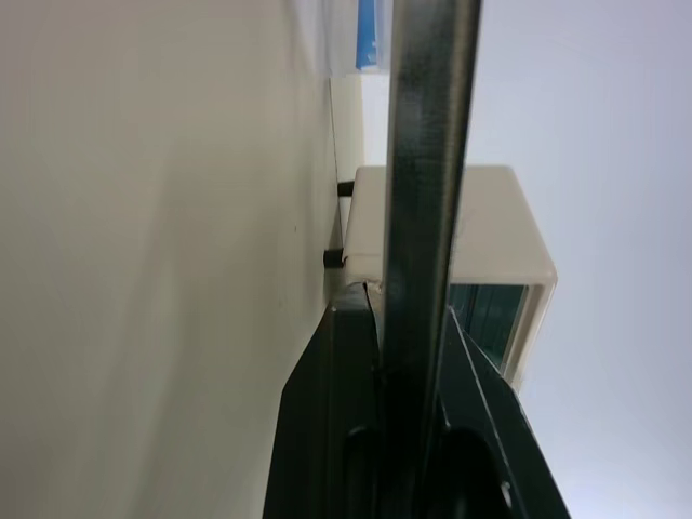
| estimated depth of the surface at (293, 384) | 0.067 m |
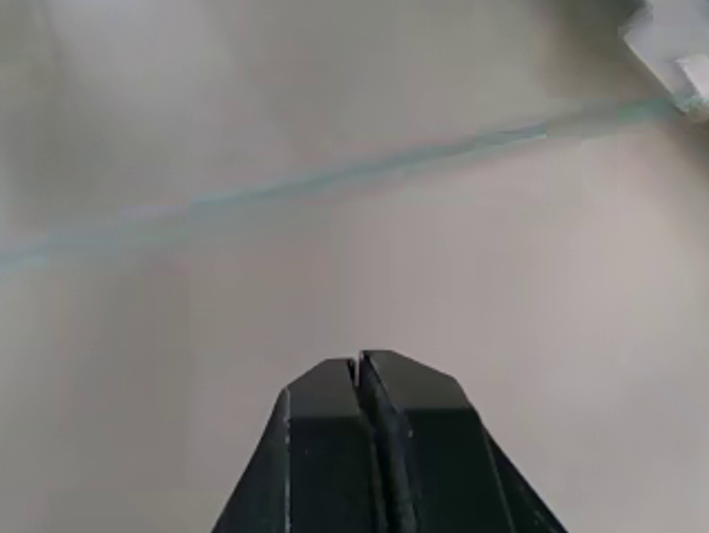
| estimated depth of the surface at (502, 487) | 0.069 m |
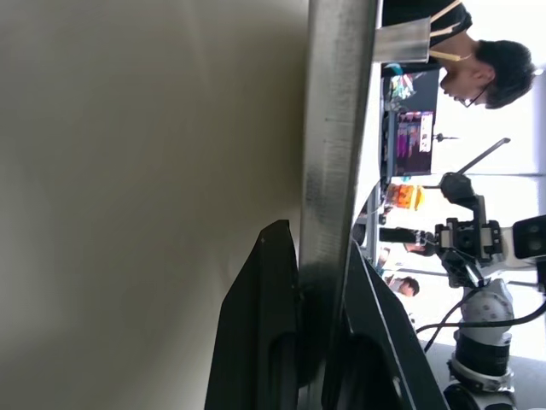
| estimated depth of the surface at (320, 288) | 0.062 m |
